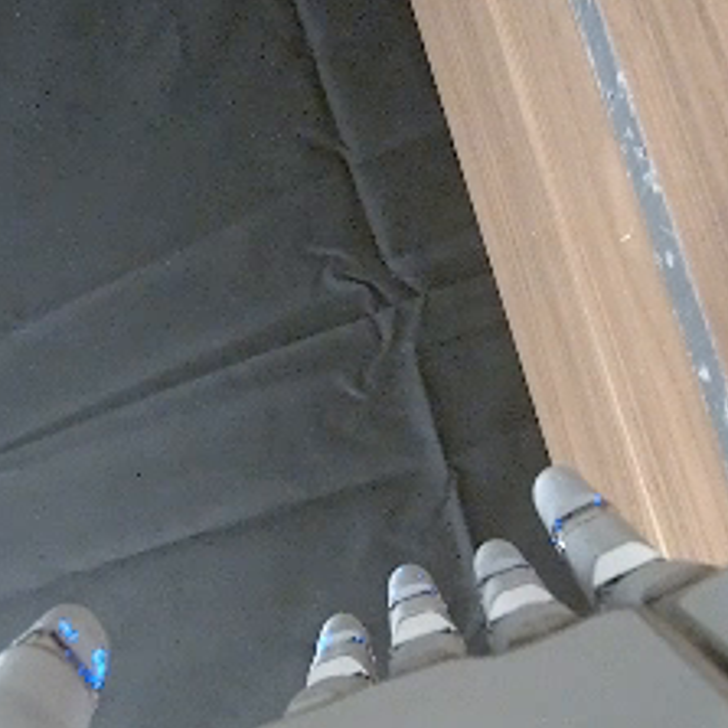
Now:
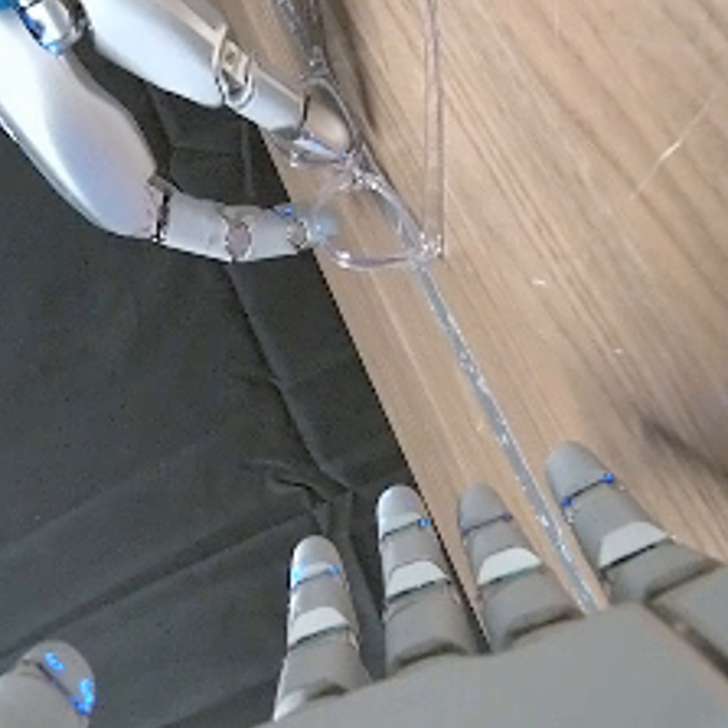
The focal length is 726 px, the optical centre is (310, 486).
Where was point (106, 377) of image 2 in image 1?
[143, 127]
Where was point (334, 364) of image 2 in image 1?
[417, 134]
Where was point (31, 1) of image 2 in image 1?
out of view
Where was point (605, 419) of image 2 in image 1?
out of view
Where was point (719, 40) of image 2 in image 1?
out of view
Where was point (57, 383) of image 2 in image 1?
[86, 131]
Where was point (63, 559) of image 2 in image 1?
[93, 343]
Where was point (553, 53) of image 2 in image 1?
out of view
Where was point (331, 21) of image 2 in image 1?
out of view
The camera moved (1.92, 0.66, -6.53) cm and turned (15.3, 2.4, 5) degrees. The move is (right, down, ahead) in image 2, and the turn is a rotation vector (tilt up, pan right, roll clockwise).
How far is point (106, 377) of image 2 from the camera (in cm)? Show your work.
Match in image 1: (143, 127)
Lens distortion: small, but non-square pixels can throw off triangulation
Depth ≈ 68.5 cm
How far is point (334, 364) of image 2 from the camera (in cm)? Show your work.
Match in image 1: (417, 134)
Lens distortion: small, but non-square pixels can throw off triangulation
Depth ≈ 65.2 cm
